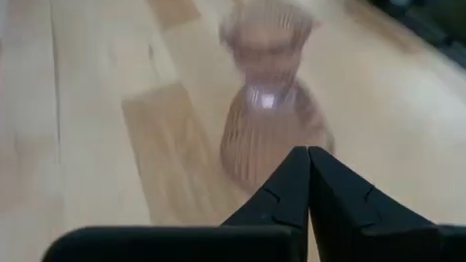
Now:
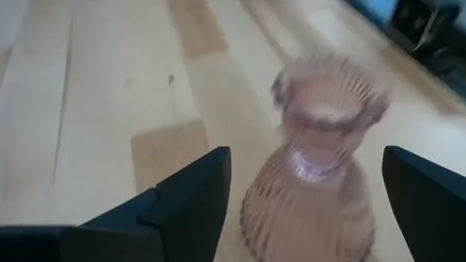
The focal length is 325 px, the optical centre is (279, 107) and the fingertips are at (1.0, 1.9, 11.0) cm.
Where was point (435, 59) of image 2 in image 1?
[392, 2]
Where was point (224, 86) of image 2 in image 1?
[199, 50]
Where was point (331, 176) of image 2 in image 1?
[285, 102]
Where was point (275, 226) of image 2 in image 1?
[251, 158]
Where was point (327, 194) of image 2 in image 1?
[286, 119]
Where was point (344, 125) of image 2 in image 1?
[278, 49]
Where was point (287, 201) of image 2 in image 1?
[255, 133]
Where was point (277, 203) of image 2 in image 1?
[247, 139]
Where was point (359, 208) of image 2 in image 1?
[313, 124]
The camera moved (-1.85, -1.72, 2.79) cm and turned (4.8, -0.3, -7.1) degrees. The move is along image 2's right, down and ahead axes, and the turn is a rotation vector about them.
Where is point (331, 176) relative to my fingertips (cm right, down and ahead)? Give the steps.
Match in image 1: (285, 102)
Lens distortion: small
Without the rotation = (285, 102) rotated by (-4.8, 0.3, 7.1) degrees = (286, 130)
Parallax in y = 130 - 176 = -46 px
Pixels from centre = 130 - 107 = 23 px
Depth = (focal length * move down - pixels from centre * move ahead) / parallax = (325 * (-1.72) - 23 * 2.79) / (-46) = (-559 - 64.17) / (-46) = -623.17 / (-46) = 13.5 cm
Right of the camera = (x - centre x) * depth / focal length = (331 - 279) * 13.5 / 325 = 2.2 cm
Down from the camera = (y - centre y) * depth / focal length = (176 - 107) * 13.5 / 325 = 2.9 cm
From the fingertips = (right, down, depth) - fingertips = (2.2, 2.9, 13.5) - (1.0, 1.9, 11.0) = (1.2, 1.0, 2.5) cm
Is that point where the fingertips would close? no
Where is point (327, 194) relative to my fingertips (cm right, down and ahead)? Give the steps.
Match in image 1: (286, 119)
Lens distortion: small
Without the rotation = (286, 119) rotated by (-4.8, 0.3, 7.1) degrees = (285, 147)
Parallax in y = 147 - 194 = -47 px
Pixels from centre = 147 - 107 = 40 px
Depth = (focal length * move down - pixels from centre * move ahead) / parallax = (325 * (-1.72) - 40 * 2.79) / (-47) = (-559 - 111.6) / (-47) = -670.6 / (-47) = 14.3 cm
Right of the camera = (x - centre x) * depth / focal length = (327 - 279) * 14.3 / 325 = 2.1 cm
Down from the camera = (y - centre y) * depth / focal length = (194 - 107) * 14.3 / 325 = 3.8 cm
From the fingertips = (right, down, depth) - fingertips = (2.1, 3.8, 14.3) - (1.0, 1.9, 11.0) = (1.1, 1.9, 3.3) cm
Is that point where the fingertips would close? no
